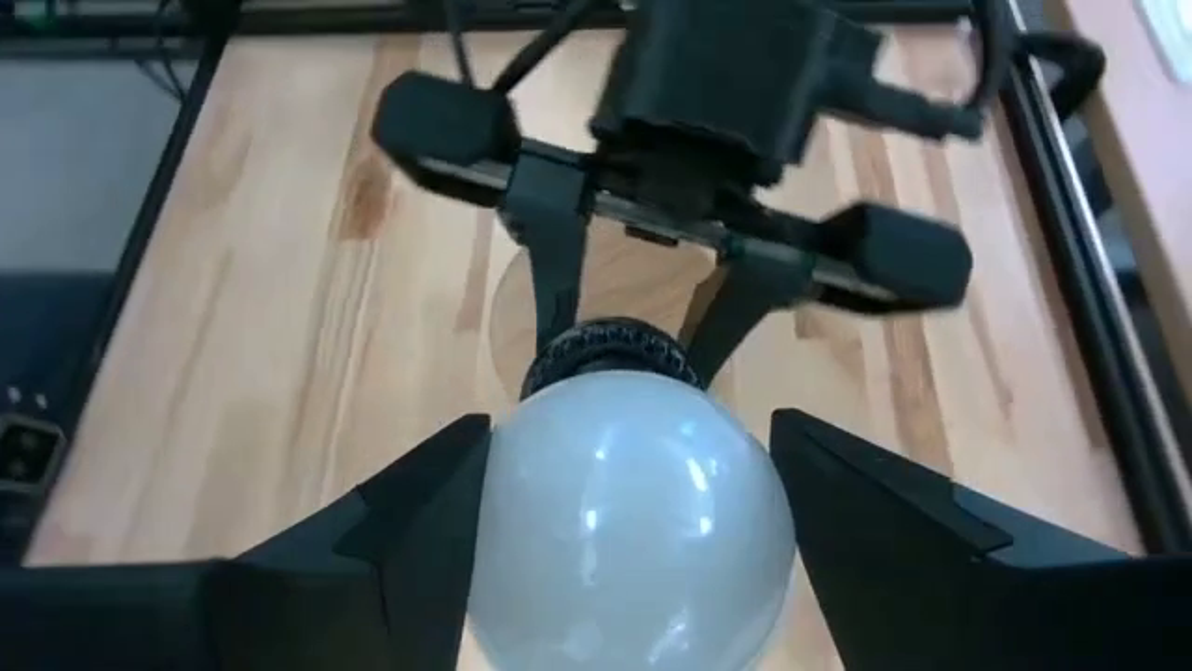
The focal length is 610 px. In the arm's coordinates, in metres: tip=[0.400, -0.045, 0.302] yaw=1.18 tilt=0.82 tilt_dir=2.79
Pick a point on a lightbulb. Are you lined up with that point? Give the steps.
Lightbulb: pixel (624, 513)
Where the gripper would land if lowered straight down: (652, 436)
Offset right in the picture ≈ -0.006 m
Offset up in the picture ≈ -0.015 m
Picture right, in the arm's axes = (cos(yaw), sin(yaw)) = (cos(1.18), sin(1.18)) = (0.381, 0.925)
Picture up, in the arm's axes = (-sin(yaw), cos(yaw)) = (-0.925, 0.381)
Move = offset right × picture right + offset up × picture up = -0.006 × (0.381, 0.925) + (-0.015) × (-0.925, 0.381) = (0.012, -0.011) m
Goal = tip + move = (0.400, -0.045) + (0.012, -0.011) = (0.412, -0.056) m
Length of the move = √(0.012² + (-0.011)²) = 0.016 m
Lined up (within 0.02 m)? 0.016 < 0.02, so yes
